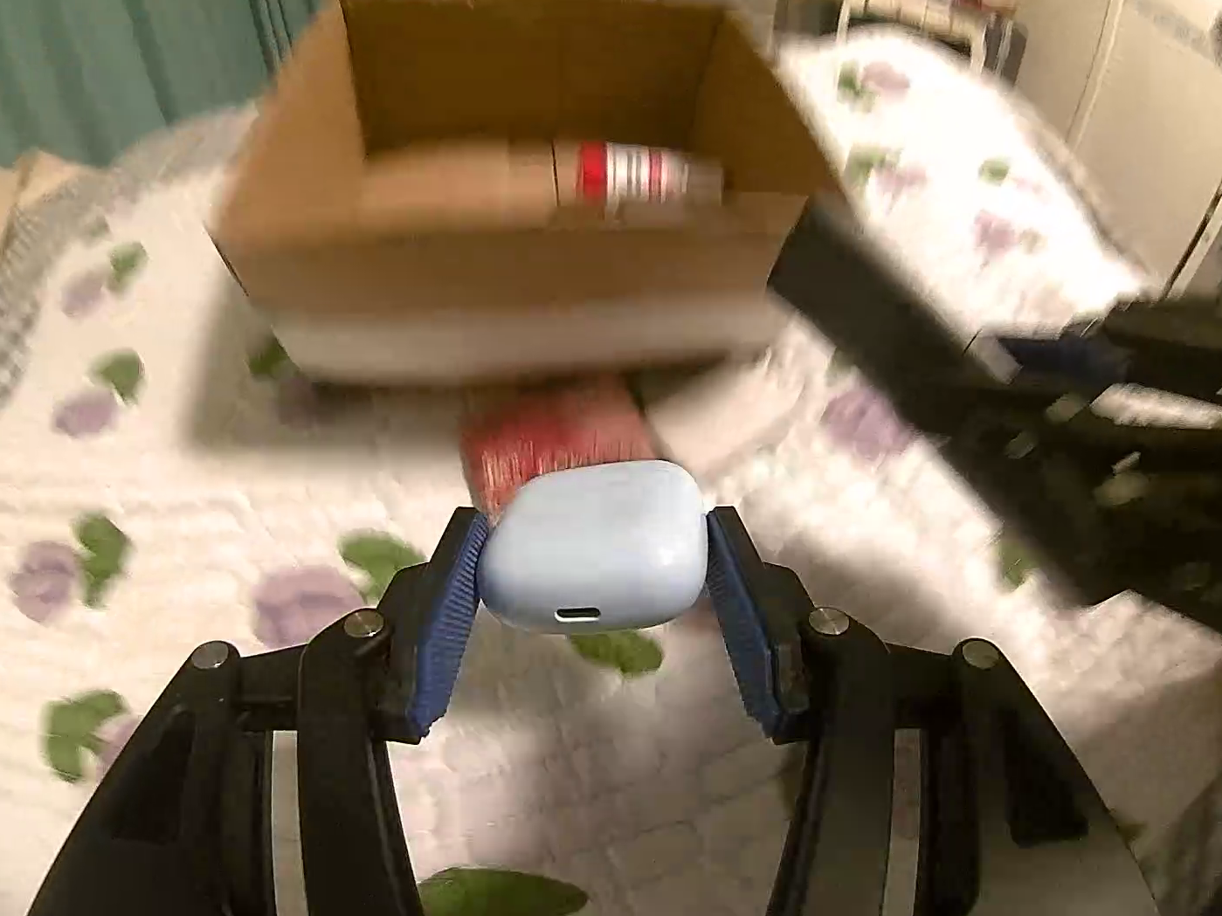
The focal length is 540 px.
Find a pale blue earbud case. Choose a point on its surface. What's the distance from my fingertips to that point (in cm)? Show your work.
Where the fingertips would meet: at (592, 525), depth: about 13.1 cm
Pale blue earbud case: at (601, 545), depth: about 10.4 cm
Forward = object depth - fingertip depth = 10.4 - 13.1 = -2.7 cm
Right of the fingertips: about 0.2 cm
Down from the fingertips: about -0.3 cm
Distance = sqrt(forward^2 + right^2 + down^2) = sqrt((-2.7)^2 + 0.2^2 + (-0.3)^2) = 2.7 cm
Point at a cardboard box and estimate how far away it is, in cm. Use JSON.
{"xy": [489, 289], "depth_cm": 16.5}
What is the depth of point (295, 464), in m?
0.198
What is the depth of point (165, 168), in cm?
31.1
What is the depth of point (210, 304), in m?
0.235
